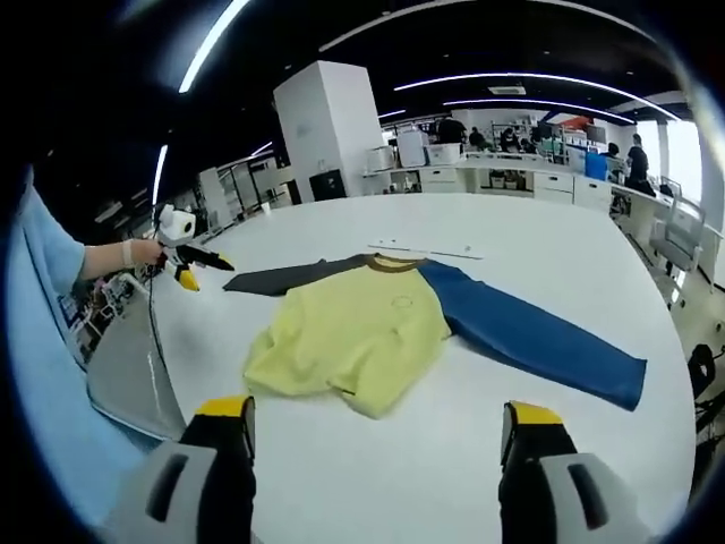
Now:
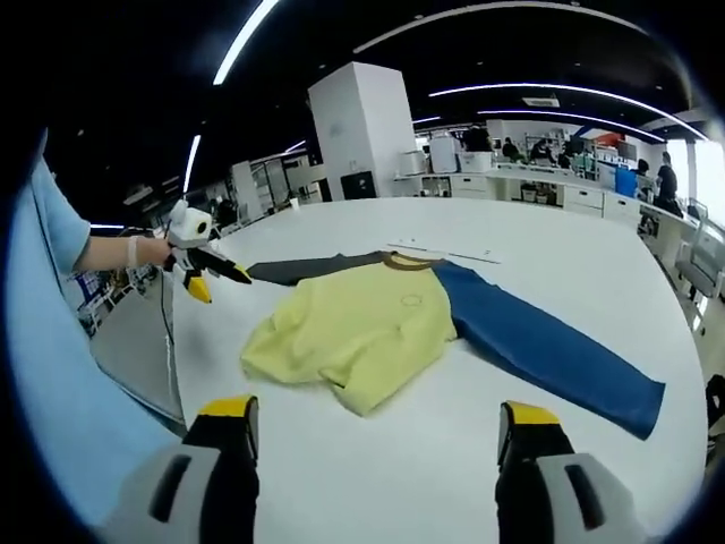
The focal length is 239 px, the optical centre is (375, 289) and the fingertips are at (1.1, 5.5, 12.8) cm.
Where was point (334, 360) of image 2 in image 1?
[339, 369]
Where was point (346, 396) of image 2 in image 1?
[356, 402]
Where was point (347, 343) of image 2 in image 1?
[349, 351]
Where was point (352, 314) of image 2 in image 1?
[347, 321]
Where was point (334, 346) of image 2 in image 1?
[337, 355]
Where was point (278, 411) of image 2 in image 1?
[287, 423]
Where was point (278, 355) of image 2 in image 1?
[281, 369]
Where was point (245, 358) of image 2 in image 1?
[248, 376]
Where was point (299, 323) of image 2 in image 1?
[296, 334]
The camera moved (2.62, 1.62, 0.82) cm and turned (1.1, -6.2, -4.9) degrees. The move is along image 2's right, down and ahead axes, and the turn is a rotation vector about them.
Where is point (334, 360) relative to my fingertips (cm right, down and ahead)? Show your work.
Match in image 1: (339, 369)
Lens distortion: small
Corrected for the turn = (339, 369) rotated by (-1.1, 6.2, 4.9) degrees = (358, 371)
Parallax in x = 358 - 334 = 24 px
Pixels from centre = 358 - 375 = -17 px
Depth = (focal length × move right - pixels from centre × move ahead) / parallax = (239 × 2.62 - (-17) × 0.82) / 24 = (626.18 - (-13.94)) / 24 = 640.12 / 24 = 26.7 cm
Right of the camera ≈ -4.8 cm
Down from the camera ≈ 8.2 cm
From the fingertips = (right, down, depth) - fingertips = (-4.8, 8.2, 26.7) - (1.1, 5.5, 12.8) = (-5.9, 2.7, 13.9) cm
If I closed now, would that point be between the fingertips? no
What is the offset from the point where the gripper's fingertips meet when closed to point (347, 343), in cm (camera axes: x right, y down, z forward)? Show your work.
Match in image 1: (349, 351)
Lens distortion: small
Corrected for the turn = (349, 351) rotated by (-1.1, 6.2, 4.9) degrees = (369, 354)
Parallax in x = 369 - 347 = 22 px
Pixels from centre = 369 - 375 = -6 px
Depth = (focal length × move right - pixels from centre × move ahead) / parallax = (239 × 2.62 - (-6) × 0.82) / 22 = (626.18 - (-4.92)) / 22 = 631.1 / 22 = 28.7 cm
Right of the camera ≈ -3.5 cm
Down from the camera ≈ 6.7 cm
From the fingertips = (right, down, depth) - fingertips = (-3.5, 6.7, 28.7) - (1.1, 5.5, 12.8) = (-4.6, 1.2, 15.9) cm
If I closed now, would that point be between the fingertips? no
